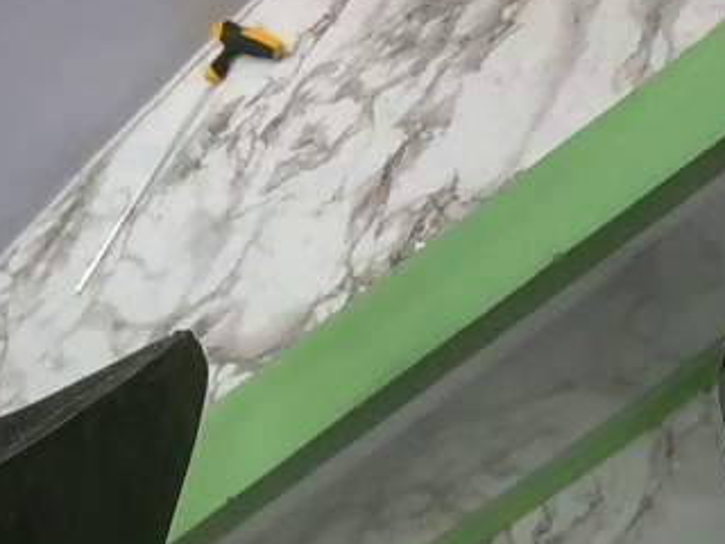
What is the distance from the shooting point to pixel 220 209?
70.5 cm

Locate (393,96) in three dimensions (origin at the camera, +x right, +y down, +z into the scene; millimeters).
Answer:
(24, -130, 661)

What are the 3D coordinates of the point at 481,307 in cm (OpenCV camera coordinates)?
(2.3, 0.7, 17.2)

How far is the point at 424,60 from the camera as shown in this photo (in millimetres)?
659

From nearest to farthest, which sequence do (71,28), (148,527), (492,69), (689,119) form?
1. (148,527)
2. (689,119)
3. (492,69)
4. (71,28)

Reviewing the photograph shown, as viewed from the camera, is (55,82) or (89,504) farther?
(55,82)

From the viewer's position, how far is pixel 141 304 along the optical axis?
2.329 feet

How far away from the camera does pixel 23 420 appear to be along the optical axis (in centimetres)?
11.2

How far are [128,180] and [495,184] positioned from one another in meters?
0.339

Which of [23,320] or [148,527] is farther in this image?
[23,320]

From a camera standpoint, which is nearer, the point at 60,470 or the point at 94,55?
the point at 60,470

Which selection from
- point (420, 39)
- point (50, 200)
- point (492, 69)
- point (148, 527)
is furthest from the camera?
point (50, 200)

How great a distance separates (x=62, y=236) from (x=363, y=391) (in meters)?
0.662

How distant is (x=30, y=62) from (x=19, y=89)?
0.083 ft

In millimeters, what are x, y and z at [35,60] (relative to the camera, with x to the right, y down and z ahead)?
(-253, -167, 738)

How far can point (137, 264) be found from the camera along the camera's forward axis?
730 mm

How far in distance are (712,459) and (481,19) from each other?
36.0 cm

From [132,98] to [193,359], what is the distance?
69.0cm

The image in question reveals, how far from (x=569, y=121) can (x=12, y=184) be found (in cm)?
48.3

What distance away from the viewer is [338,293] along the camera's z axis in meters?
0.616

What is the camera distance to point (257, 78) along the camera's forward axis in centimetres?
74.3

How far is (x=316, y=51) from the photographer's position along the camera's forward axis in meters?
0.721

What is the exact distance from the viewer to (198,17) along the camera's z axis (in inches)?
30.84
